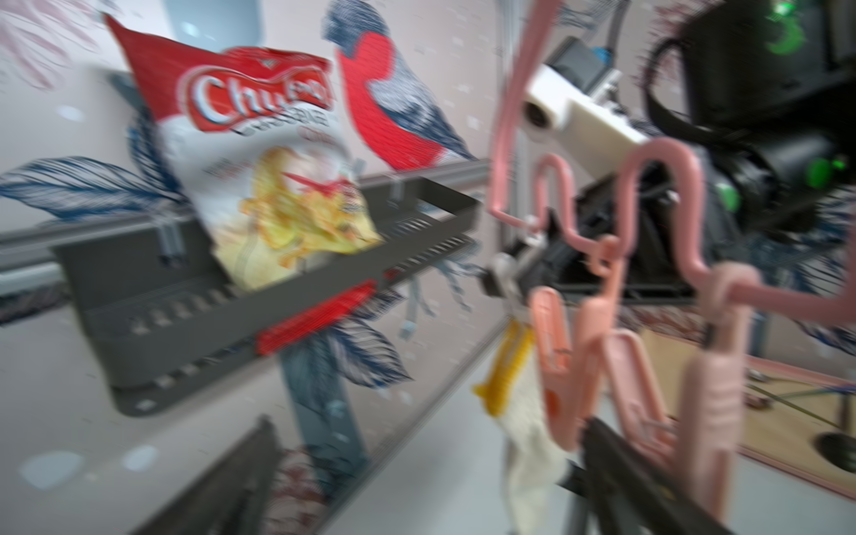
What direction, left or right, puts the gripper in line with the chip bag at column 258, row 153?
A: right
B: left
B: left

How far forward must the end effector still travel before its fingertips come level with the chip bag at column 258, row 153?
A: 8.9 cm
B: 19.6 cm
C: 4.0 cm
B: 19.6 cm

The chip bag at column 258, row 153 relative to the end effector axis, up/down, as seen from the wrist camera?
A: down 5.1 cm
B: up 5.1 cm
B: up 5.1 cm

